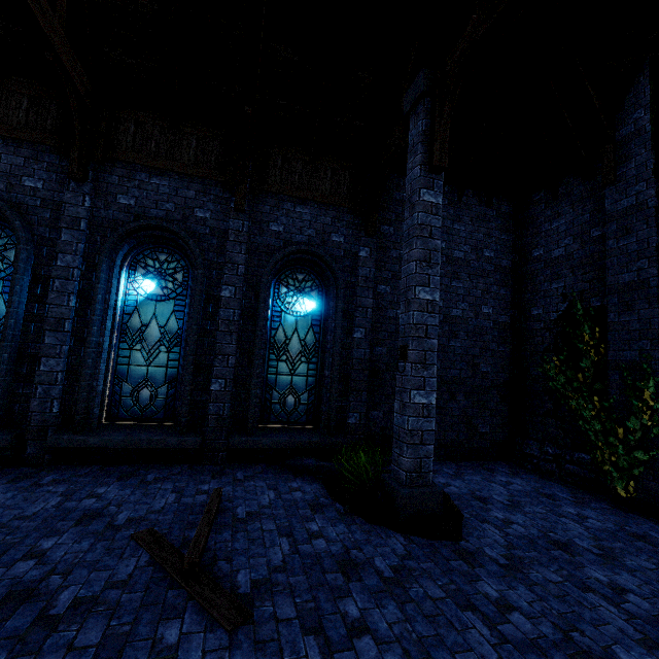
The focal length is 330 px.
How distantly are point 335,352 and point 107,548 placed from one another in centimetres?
486

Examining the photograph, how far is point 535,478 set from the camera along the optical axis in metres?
7.30

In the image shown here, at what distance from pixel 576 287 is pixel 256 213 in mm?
7418

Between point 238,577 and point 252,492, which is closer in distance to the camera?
point 238,577

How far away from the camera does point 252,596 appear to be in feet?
10.00

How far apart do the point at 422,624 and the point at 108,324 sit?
6.68 metres

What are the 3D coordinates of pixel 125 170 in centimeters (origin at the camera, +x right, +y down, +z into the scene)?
(-411, -320, 663)

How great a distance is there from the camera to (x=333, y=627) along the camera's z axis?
9.05 feet

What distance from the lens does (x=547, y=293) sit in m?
8.21

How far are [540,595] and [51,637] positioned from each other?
4339mm

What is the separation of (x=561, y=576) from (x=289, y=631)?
124 inches

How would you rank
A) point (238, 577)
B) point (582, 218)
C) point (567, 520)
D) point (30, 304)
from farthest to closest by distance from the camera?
1. point (582, 218)
2. point (30, 304)
3. point (567, 520)
4. point (238, 577)

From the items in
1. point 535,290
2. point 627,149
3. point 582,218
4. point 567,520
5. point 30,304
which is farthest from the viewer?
point 535,290

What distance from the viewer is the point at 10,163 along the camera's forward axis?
6.11m

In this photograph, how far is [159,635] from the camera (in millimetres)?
2555

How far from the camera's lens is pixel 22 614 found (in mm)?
2662

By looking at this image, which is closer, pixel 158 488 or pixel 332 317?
pixel 158 488

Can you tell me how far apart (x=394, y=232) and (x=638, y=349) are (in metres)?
5.35

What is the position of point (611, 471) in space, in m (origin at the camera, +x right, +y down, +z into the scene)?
(5.22, 2.63, 6.11)

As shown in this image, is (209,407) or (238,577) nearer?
(238,577)

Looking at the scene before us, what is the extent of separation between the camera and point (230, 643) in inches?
99.9

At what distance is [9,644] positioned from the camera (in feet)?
7.85

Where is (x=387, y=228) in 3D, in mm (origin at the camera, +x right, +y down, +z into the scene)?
(1441, -2513, 8164)
